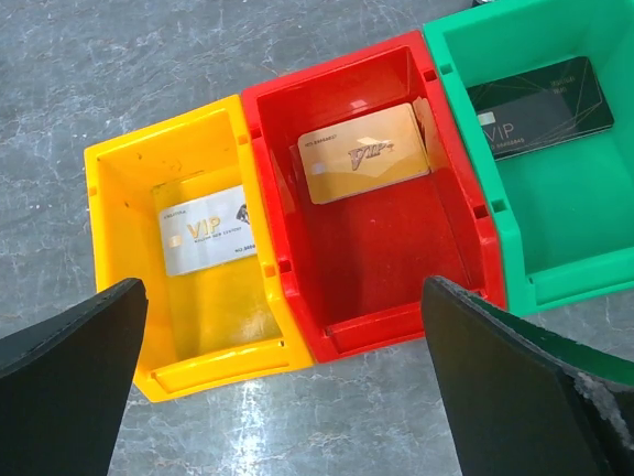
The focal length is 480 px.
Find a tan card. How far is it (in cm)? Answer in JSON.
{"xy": [362, 154], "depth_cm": 34.6}
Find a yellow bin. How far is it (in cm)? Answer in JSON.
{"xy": [197, 322], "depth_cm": 36.2}
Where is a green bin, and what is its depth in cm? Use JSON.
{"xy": [618, 204], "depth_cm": 30.6}
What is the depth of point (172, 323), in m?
0.363
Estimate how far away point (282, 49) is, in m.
0.405
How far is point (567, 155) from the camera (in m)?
0.321
